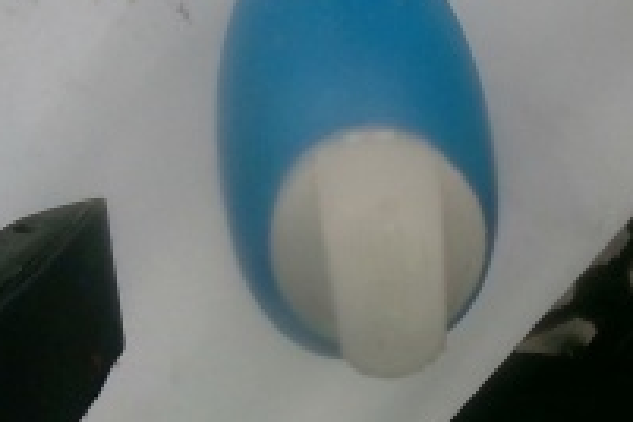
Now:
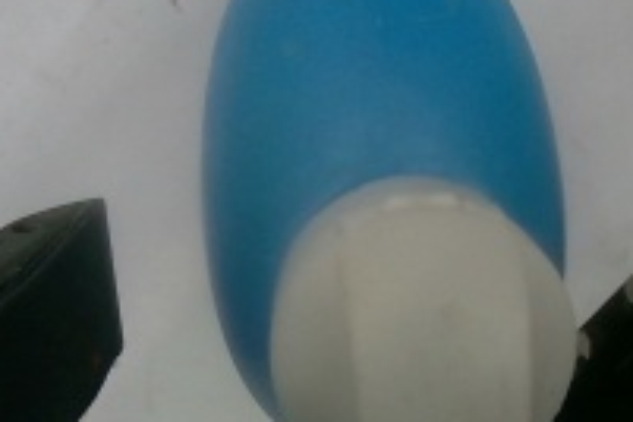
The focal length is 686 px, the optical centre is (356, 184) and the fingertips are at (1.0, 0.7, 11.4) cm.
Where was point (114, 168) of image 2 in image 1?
[138, 166]
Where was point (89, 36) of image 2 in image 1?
[113, 49]
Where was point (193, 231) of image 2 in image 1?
[214, 207]
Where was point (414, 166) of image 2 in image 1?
[372, 119]
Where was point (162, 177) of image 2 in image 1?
[180, 173]
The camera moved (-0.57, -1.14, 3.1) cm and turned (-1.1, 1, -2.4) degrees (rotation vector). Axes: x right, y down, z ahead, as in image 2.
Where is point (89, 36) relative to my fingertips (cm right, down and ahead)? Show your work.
In image 1: (113, 49)
Lens distortion: small
With the camera's turn undone = (113, 49) rotated by (1.1, -1, 2.4) degrees = (105, 24)
Shift in x = 105 − 89 = 16 px
Pixels from centre = 105 − 356 = -251 px
Depth = (focal length × move right − pixels from centre × move ahead) / shift = (686 × (-0.57) − (-251) × 3.1) / 16 = (-391.02 − (-778.1)) / 16 = 387.08 / 16 = 24.2 cm
Right of the camera = (x − centre x) × depth / focal length = (89 − 356) × 24.2 / 686 = -9.4 cm
Down from the camera = (y − centre y) × depth / focal length = (36 − 184) × 24.2 / 686 = -5.2 cm
From the fingertips = (right, down, depth) − fingertips = (-9.4, -5.2, 24.2) − (1.0, 0.7, 11.4) = (-10.4, -5.9, 12.8) cm
Is that point where the fingertips would close? no
